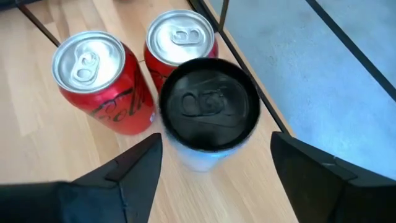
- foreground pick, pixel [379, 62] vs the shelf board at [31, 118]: The shelf board at [31, 118]
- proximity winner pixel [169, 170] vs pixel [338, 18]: Pixel [169, 170]
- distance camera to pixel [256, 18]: 137.0 cm
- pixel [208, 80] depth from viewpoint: 11.1 cm
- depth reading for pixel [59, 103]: 31.0 cm
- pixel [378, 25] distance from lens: 139.6 cm
